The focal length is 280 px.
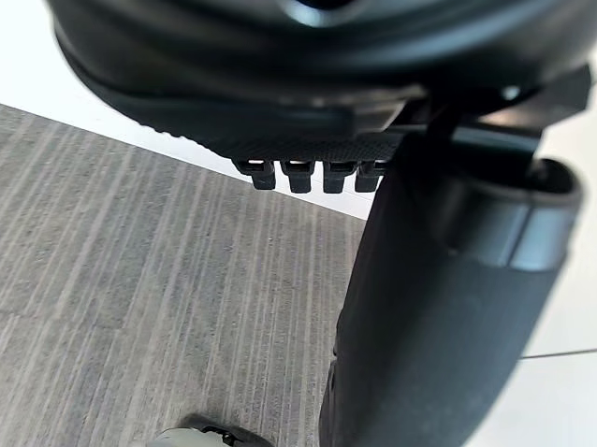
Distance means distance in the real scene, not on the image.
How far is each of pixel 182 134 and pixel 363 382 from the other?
0.220ft

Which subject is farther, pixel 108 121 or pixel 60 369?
pixel 108 121

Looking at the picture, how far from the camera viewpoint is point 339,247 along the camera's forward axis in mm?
813

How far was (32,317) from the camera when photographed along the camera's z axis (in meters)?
0.474

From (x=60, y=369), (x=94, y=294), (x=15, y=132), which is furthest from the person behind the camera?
(x=15, y=132)

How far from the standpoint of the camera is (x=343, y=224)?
0.858m

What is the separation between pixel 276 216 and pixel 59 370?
526 mm

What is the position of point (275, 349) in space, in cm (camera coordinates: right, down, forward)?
(-5.1, 28.1, 61.6)

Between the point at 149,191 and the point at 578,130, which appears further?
the point at 149,191

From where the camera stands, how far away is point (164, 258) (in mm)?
611

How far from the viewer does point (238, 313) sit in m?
0.620

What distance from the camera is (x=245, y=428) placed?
0.528m

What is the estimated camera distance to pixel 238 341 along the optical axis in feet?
1.947

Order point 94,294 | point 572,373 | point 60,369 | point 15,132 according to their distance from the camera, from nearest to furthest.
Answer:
point 572,373 → point 60,369 → point 94,294 → point 15,132

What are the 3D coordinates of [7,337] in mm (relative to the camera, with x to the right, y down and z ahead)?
(-464, 182, 450)

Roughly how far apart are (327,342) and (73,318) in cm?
51.1

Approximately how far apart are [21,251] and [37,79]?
1.146 ft

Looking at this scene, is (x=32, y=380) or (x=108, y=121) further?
(x=108, y=121)

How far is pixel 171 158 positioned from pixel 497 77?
780 millimetres

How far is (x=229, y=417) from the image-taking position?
1.728ft

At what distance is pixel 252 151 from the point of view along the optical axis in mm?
72

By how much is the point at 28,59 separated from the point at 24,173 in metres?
0.215

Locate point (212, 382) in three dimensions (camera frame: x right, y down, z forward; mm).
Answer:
(-168, 311, 544)
